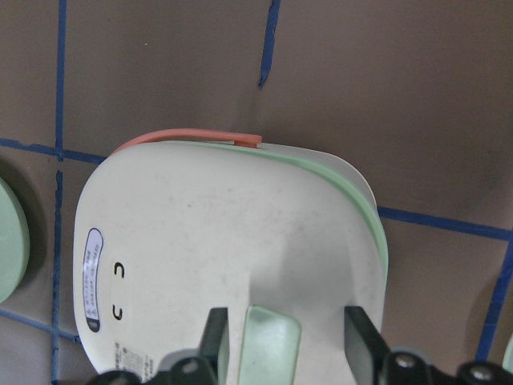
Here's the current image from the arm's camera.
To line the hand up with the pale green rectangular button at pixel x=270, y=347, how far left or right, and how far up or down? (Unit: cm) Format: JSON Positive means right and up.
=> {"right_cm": -1, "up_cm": -2}
